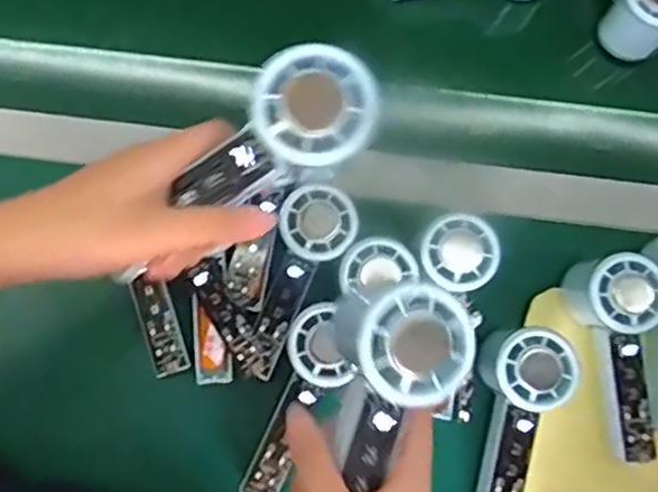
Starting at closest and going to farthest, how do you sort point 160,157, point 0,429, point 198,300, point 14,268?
1. point 14,268
2. point 160,157
3. point 198,300
4. point 0,429

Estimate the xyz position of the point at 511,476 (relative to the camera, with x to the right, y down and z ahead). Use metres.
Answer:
(0.129, 0.164, 0.509)

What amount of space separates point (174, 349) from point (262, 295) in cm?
7.8

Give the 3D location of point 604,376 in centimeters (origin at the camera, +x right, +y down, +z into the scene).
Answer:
(20.7, 9.7, 54.3)

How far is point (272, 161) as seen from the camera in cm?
32.4

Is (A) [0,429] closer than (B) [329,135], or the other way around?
(B) [329,135]

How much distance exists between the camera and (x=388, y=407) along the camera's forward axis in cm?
34.1

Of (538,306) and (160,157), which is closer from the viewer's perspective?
(160,157)

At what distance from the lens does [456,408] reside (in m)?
0.527

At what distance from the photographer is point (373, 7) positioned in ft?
2.550

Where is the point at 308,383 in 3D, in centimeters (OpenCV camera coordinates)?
(-1.6, 10.0, 49.8)

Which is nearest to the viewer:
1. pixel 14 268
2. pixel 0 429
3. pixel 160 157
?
pixel 14 268

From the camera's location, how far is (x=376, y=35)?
793mm

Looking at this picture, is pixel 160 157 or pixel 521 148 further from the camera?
pixel 521 148

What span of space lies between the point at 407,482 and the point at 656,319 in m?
0.270

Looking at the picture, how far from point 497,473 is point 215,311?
0.765 ft

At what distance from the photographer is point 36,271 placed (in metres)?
0.292

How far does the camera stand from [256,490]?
493mm

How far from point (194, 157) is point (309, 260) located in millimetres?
203

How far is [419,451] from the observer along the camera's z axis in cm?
35.6

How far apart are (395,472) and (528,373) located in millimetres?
195

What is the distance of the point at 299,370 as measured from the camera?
1.615 feet
